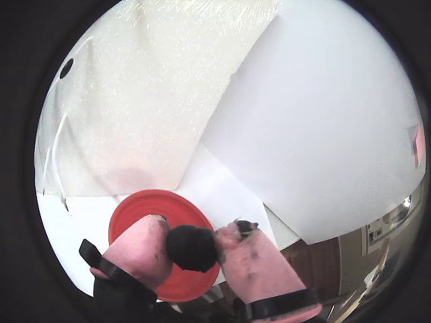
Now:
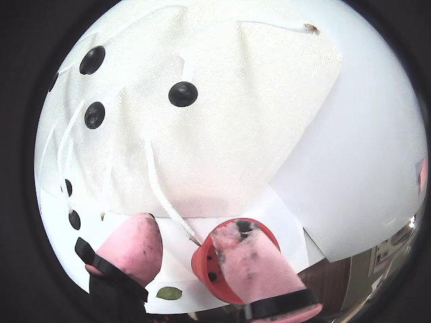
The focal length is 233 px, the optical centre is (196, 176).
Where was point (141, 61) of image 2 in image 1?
out of view
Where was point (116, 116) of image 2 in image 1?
out of view
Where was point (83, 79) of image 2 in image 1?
out of view
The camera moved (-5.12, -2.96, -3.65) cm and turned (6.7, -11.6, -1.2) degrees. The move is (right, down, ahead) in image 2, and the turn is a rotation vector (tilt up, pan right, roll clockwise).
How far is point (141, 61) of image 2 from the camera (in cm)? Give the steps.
Match in image 1: out of view, so can't triangulate
Depth by eye ≈ 14.7 cm
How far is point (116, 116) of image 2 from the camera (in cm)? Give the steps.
Match in image 1: out of view, so can't triangulate
Depth by eye ≈ 14.7 cm
